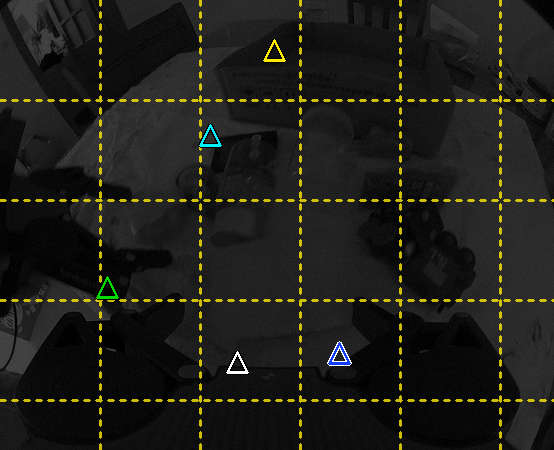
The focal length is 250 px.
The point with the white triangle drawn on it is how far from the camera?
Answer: Approximately 6.5 inches.
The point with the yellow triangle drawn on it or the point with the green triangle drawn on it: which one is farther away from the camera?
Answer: the point with the yellow triangle drawn on it
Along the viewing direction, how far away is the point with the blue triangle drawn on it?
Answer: The point with the blue triangle drawn on it sits about 6.2 inches away.
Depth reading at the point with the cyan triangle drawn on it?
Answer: Depth: 11.4 inches.
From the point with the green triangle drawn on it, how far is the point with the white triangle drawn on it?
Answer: roughly 4.0 inches
